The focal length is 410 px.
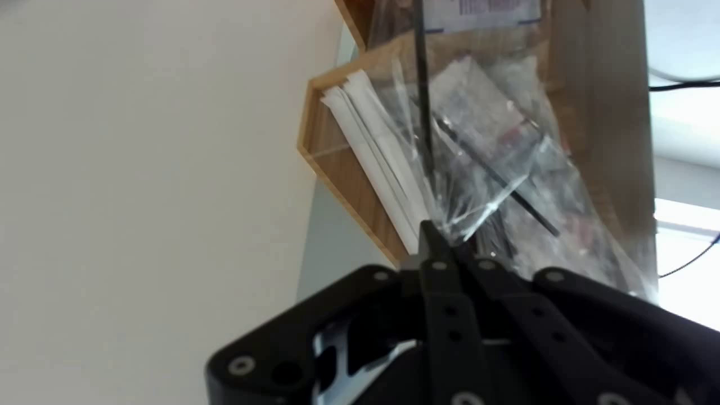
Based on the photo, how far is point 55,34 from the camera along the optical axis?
0.307 meters

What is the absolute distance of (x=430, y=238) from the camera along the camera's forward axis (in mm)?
150

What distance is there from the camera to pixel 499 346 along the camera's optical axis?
0.311 feet

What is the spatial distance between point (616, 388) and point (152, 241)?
0.325m

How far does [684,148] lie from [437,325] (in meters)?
1.079

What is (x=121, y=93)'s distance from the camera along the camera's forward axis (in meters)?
0.322

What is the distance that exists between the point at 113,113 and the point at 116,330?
0.165 metres

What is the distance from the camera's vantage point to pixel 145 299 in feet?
1.032

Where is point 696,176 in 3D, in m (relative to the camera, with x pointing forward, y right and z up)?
(0.954, 0.770, 0.065)

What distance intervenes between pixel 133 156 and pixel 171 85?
0.218ft

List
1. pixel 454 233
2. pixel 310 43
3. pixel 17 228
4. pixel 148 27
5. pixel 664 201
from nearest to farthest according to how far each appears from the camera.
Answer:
pixel 454 233 < pixel 17 228 < pixel 148 27 < pixel 310 43 < pixel 664 201

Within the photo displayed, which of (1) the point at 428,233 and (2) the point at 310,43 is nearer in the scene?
(1) the point at 428,233

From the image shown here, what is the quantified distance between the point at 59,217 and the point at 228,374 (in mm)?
290

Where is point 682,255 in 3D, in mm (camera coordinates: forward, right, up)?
(1014, 786, -125)

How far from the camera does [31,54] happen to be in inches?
11.79

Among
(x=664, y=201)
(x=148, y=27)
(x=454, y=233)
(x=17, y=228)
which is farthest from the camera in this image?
(x=664, y=201)

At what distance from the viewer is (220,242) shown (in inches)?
13.35

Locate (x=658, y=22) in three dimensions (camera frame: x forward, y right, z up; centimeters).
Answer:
(55.5, 39.8, 24.4)

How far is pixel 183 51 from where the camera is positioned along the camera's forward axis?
0.346 meters

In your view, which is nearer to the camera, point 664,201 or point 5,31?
point 5,31

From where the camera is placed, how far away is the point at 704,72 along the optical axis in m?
0.640

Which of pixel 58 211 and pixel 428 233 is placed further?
pixel 58 211

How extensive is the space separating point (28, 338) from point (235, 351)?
29.0cm
